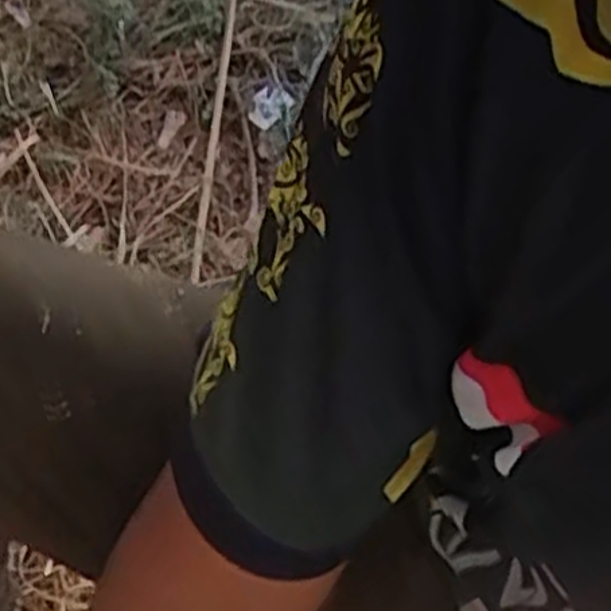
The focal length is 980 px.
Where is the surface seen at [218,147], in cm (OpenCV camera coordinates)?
(-8.7, -15.8, 97.5)

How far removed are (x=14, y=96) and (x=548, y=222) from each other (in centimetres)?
85.8

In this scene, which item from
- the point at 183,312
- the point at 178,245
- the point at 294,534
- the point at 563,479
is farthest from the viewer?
the point at 178,245

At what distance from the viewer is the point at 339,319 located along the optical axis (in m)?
0.295

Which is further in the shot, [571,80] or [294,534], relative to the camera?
[294,534]

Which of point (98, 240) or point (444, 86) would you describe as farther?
point (98, 240)

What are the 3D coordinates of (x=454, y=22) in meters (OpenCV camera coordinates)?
(0.036, -0.068, 0.237)

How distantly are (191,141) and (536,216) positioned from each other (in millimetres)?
779

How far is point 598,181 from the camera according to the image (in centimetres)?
23.3

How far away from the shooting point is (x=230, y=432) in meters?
0.327

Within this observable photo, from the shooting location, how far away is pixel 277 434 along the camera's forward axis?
1.040 feet

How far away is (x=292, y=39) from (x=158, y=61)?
0.468 feet

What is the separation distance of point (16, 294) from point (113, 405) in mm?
71

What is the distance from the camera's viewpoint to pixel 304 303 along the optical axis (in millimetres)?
300

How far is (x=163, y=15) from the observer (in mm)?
1030

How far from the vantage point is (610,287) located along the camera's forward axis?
0.235 meters

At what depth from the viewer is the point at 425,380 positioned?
0.305 metres

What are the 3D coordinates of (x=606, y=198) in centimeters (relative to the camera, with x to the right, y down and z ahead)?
(7.0, -2.5, 23.4)

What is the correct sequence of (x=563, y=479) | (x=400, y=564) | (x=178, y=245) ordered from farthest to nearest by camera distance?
1. (x=178, y=245)
2. (x=400, y=564)
3. (x=563, y=479)

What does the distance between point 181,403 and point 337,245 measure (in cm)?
21.3

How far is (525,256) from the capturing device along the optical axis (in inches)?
9.74

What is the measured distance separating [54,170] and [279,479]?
716 millimetres

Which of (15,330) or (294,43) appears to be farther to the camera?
(294,43)
